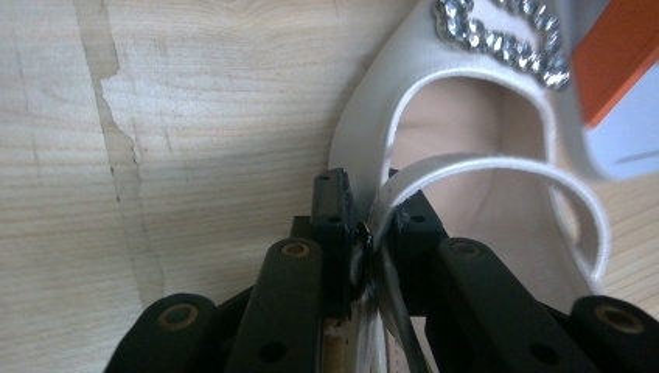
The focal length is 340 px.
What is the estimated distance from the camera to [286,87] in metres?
0.136

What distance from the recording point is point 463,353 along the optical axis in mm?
61

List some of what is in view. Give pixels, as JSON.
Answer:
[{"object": "glittering buckle", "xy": [498, 36]}, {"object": "thin white heel strap", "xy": [467, 165]}]

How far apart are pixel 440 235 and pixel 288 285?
0.124ft

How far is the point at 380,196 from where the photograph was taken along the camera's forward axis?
96 millimetres

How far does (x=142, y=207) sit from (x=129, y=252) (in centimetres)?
1.6

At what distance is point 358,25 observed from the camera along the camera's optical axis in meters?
0.148

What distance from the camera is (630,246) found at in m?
0.188

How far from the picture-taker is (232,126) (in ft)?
0.422

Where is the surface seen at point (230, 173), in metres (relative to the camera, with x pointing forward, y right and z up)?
(0.127, -0.037, 0.005)

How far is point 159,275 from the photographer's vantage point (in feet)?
0.385

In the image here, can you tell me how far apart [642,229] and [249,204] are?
0.726ft

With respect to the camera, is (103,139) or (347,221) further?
(103,139)

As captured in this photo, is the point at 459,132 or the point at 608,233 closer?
the point at 459,132

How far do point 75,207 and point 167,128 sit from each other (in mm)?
40

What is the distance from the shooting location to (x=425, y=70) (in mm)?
127

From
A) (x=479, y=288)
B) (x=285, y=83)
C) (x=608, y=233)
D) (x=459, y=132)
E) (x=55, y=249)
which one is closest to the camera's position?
(x=479, y=288)

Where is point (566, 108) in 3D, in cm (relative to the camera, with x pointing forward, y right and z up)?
(17.6, 12.6, 4.1)
